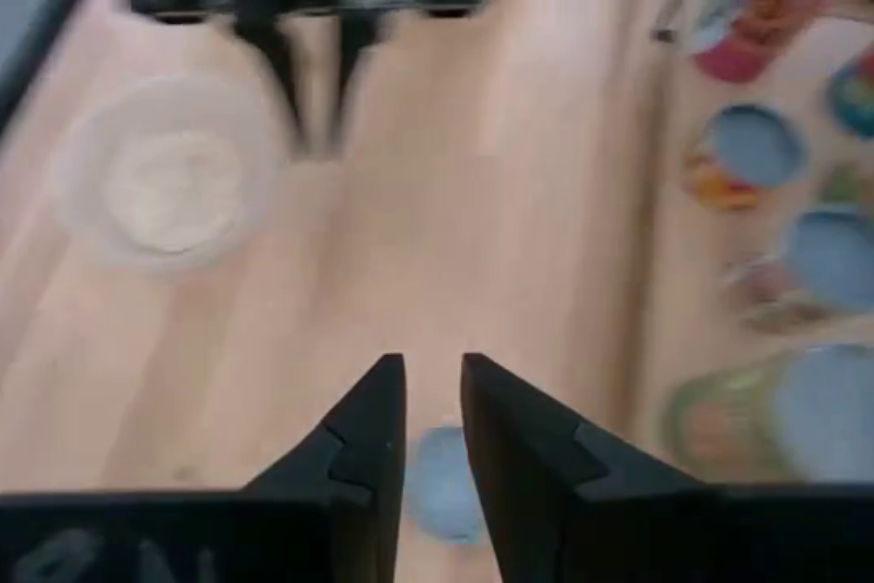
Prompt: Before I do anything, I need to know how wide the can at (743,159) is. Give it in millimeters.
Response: 72

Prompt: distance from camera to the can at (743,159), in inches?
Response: 13.2

